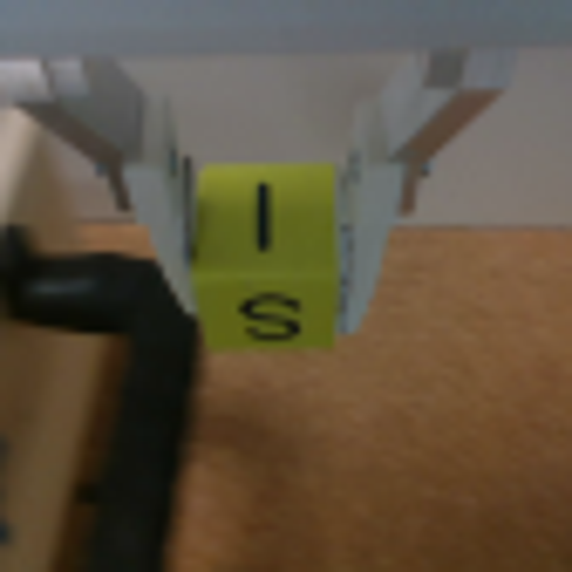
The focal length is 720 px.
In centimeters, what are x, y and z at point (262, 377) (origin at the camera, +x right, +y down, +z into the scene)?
(-1.9, 5.8, 45.4)

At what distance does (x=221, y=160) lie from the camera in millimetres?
490

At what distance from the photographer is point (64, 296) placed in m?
0.283

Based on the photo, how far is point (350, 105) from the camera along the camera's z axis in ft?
1.475

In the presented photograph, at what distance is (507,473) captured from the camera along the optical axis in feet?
1.364

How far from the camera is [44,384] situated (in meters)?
0.349

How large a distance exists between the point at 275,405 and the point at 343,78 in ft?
0.669

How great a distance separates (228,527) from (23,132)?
233 mm

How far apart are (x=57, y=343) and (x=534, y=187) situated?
0.324 m

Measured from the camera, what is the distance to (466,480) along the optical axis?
0.414 metres

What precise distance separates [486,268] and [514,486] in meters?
0.157

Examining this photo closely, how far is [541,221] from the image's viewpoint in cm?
51.8

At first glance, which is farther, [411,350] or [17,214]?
[411,350]

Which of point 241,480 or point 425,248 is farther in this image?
point 425,248

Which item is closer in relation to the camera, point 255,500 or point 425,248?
point 255,500

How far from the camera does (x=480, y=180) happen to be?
1.588 ft

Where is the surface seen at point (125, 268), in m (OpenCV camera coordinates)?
(-0.066, -0.007, 0.283)

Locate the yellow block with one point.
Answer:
[282,262]
